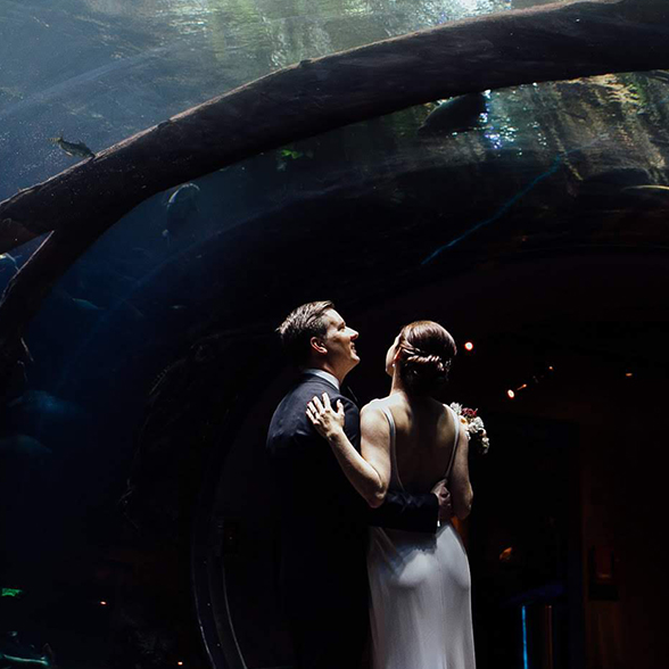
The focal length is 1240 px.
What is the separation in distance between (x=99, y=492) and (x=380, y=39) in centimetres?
465

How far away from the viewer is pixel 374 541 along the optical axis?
13.3ft

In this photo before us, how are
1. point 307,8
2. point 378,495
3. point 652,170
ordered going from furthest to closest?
point 652,170, point 307,8, point 378,495

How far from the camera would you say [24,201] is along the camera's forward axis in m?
9.00

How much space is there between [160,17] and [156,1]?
0.15 metres

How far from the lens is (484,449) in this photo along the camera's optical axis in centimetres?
446

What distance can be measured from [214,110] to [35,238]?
1724mm

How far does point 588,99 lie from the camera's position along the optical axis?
27.6ft

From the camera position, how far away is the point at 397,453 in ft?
13.4

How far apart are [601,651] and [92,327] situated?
9973 mm

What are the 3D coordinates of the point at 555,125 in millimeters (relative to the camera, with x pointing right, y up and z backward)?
(1568, 1480, -8770)

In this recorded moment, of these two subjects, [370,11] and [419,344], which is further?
[370,11]

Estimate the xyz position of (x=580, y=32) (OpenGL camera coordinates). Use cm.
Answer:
(152, 186, -763)

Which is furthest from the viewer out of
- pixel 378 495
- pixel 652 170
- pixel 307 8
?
pixel 652 170

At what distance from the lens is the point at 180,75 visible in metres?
8.31

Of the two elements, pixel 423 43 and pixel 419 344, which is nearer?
pixel 419 344

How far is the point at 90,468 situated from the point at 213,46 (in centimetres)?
400

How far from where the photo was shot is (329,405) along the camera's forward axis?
4043 mm

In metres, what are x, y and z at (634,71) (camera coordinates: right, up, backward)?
(1.92, 1.69, -7.93)

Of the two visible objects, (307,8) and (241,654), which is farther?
(241,654)

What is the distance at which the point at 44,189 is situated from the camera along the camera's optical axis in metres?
8.95

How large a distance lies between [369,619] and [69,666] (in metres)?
7.19

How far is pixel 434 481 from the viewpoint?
4128 mm
